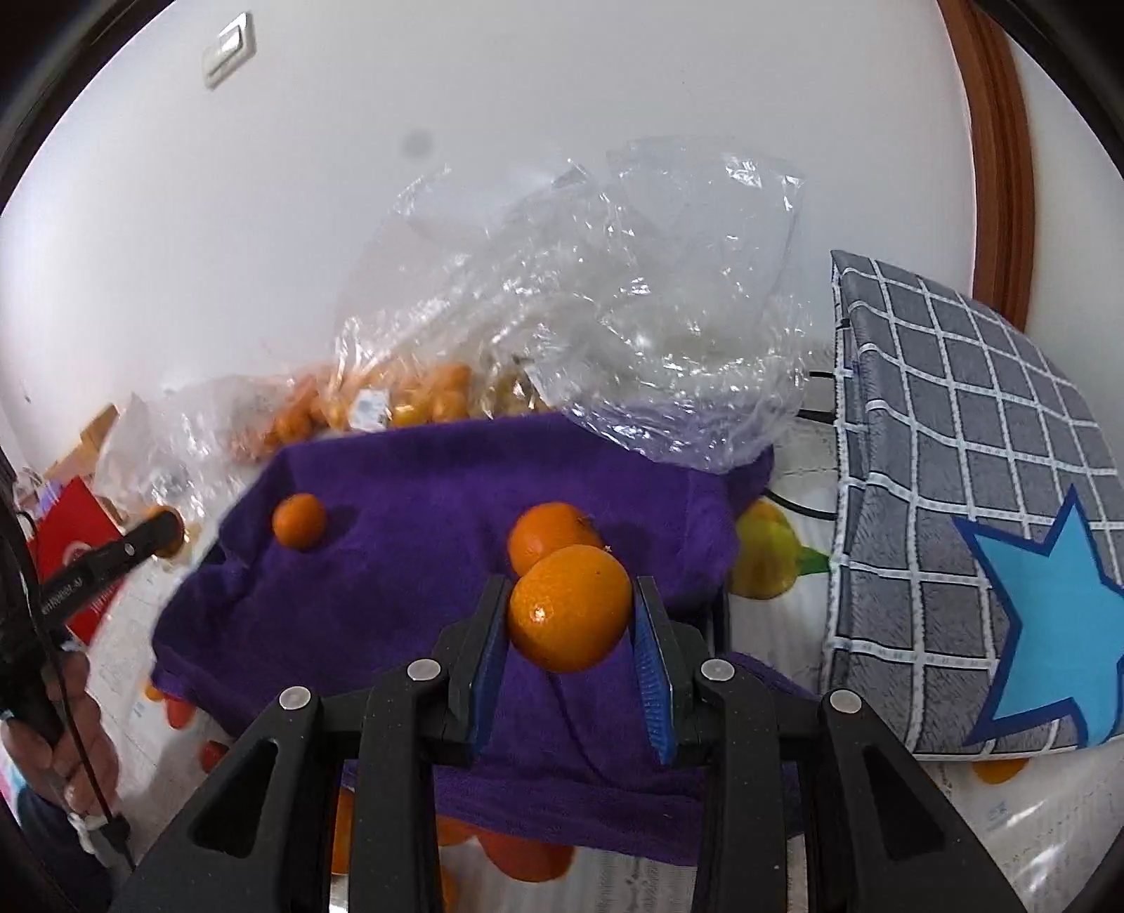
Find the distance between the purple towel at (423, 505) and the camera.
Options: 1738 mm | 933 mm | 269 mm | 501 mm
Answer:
269 mm
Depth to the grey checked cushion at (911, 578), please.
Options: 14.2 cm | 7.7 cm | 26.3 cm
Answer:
14.2 cm
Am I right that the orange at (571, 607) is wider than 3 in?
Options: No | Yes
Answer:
No
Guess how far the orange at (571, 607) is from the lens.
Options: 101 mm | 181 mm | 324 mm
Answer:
101 mm
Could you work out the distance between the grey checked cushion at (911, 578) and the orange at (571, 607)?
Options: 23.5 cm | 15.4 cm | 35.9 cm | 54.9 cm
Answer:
15.4 cm
